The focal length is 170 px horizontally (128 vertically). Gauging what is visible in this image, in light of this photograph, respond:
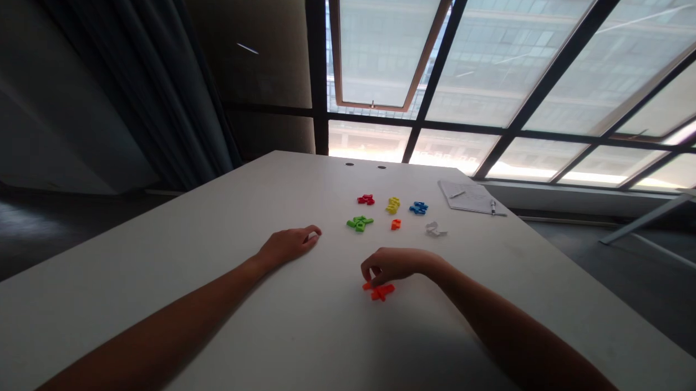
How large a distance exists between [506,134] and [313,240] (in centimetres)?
202.1

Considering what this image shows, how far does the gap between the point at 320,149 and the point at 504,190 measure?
5.752 feet

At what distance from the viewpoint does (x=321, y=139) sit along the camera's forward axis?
5.272 ft

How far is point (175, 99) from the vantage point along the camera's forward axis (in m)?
1.246

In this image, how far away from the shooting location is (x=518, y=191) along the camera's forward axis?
1430 millimetres

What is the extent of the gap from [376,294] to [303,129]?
1.676m

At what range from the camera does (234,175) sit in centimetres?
74.0

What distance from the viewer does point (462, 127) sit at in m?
1.444

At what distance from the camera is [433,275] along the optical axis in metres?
0.267

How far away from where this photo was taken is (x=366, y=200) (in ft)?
2.159

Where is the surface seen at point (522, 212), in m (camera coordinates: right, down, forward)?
(1.807, 0.233, 1.636)

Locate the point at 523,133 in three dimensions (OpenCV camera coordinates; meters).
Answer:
(1.501, -0.712, 1.346)

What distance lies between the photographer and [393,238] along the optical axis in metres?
0.488

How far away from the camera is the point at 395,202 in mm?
648

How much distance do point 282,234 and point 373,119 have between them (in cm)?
151.0

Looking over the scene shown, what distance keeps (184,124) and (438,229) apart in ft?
6.248

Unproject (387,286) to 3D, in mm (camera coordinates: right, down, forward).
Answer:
(81, 247, 348)
